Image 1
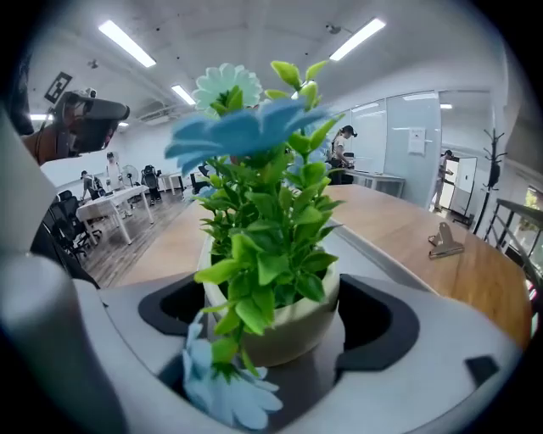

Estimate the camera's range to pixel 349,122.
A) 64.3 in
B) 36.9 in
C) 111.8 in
C

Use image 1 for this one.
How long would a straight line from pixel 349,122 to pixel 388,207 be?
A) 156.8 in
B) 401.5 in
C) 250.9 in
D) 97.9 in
A

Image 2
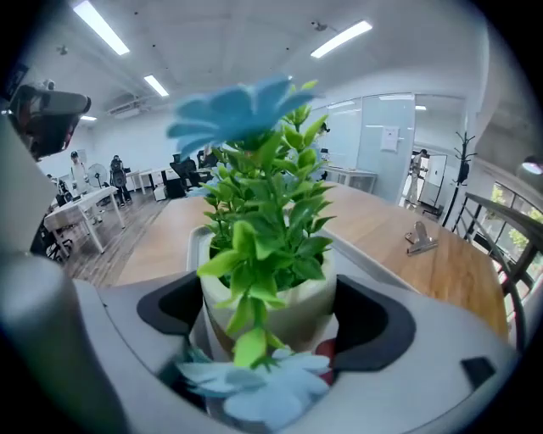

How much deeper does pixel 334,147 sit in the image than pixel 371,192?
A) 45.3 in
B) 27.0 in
B

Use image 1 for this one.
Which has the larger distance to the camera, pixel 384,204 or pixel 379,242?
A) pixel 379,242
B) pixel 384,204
B

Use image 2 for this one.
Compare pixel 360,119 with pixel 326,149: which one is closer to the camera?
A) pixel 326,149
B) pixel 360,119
B

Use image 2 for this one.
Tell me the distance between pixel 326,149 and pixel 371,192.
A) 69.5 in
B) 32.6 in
A

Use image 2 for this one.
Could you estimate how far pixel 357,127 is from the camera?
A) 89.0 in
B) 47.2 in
A

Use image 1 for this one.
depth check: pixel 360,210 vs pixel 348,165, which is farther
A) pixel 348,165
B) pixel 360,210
A

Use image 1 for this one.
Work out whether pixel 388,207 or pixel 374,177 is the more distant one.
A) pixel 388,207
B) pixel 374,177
B

